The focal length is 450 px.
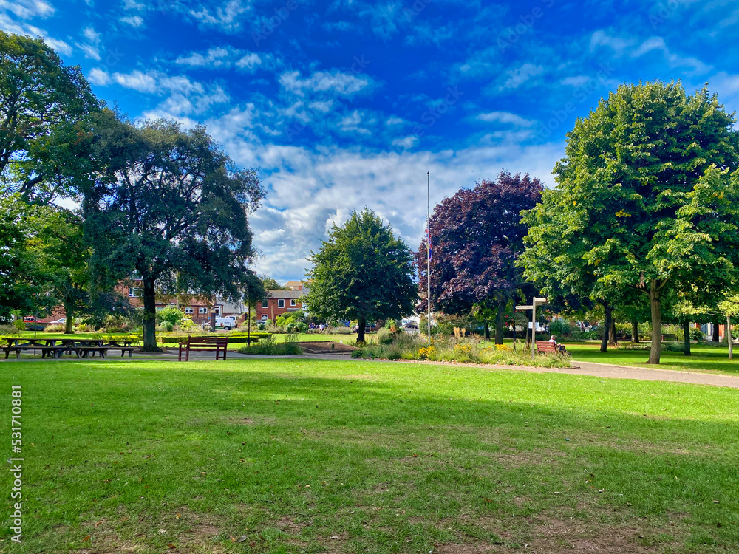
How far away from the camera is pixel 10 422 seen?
21.7ft

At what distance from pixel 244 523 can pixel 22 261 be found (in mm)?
18239

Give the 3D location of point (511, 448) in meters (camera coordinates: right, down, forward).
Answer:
(1.91, 2.31, 6.02)

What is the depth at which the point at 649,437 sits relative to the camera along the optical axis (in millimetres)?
6742

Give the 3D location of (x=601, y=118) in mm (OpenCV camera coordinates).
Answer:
(11326, -7724, 21797)

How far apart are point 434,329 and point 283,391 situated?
1139 inches

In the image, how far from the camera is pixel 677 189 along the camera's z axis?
64.1ft

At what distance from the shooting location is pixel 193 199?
27.0 meters

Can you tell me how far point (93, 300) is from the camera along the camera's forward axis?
2355 centimetres

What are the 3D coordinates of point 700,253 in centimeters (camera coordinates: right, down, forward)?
(1292, -91, 1744)

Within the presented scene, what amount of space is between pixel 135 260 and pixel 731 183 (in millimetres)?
27096

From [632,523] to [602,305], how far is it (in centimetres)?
3213

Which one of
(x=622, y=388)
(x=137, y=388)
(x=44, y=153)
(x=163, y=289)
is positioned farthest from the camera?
(x=163, y=289)

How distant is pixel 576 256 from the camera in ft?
68.8

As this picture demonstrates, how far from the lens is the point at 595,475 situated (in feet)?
16.5

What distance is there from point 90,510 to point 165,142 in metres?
25.0

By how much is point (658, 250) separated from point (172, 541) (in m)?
20.1

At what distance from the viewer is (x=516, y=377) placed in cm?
1464

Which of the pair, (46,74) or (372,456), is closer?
(372,456)

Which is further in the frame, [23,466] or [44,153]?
[44,153]

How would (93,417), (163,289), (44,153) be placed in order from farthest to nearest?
(163,289), (44,153), (93,417)

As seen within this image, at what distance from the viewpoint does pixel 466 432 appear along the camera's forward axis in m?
6.87

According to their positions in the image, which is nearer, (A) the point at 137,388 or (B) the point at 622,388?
(A) the point at 137,388
